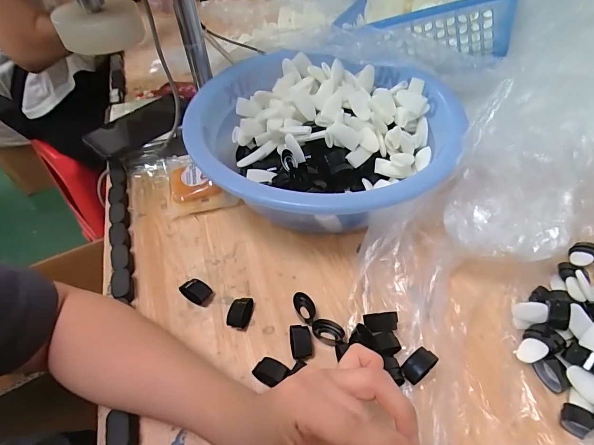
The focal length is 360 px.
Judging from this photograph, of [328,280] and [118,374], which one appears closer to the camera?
[118,374]

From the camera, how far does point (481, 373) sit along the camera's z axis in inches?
13.16

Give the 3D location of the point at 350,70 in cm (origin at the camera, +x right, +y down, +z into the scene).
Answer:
(8.6, -24.2, 56.3)

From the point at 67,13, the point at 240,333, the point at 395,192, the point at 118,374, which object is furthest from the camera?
the point at 67,13

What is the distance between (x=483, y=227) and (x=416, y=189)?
9.4 centimetres

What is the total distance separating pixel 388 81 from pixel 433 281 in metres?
0.34

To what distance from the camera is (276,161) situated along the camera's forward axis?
53.8 cm

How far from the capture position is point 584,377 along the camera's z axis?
305 millimetres

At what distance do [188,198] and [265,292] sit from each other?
0.552 feet

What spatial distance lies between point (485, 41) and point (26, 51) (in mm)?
766

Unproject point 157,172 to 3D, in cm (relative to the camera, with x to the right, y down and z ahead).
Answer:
(-21.3, -7.8, 56.3)

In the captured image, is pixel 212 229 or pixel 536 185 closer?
pixel 536 185

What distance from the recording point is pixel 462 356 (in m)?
0.34

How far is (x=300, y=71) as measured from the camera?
22.13 inches

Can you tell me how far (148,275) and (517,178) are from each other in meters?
0.44

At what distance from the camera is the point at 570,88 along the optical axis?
46.4cm

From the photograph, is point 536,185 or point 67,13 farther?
point 67,13

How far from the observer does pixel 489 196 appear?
1.317 feet

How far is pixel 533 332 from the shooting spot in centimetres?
34.2

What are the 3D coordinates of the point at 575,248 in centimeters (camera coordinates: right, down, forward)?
(33.4, 3.0, 40.7)

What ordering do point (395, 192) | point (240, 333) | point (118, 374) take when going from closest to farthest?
point (118, 374)
point (395, 192)
point (240, 333)

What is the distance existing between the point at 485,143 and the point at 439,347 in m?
0.25

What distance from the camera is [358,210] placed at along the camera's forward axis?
1.166 feet
